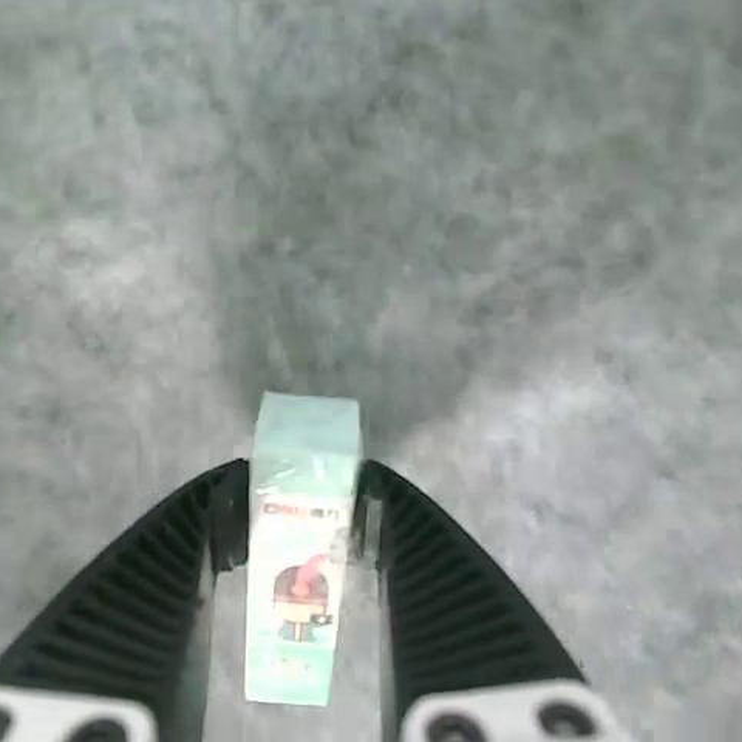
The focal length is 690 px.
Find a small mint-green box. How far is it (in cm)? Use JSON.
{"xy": [296, 605], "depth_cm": 12.5}
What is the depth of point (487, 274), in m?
0.119
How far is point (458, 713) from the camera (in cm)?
7.4
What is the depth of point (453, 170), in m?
0.110
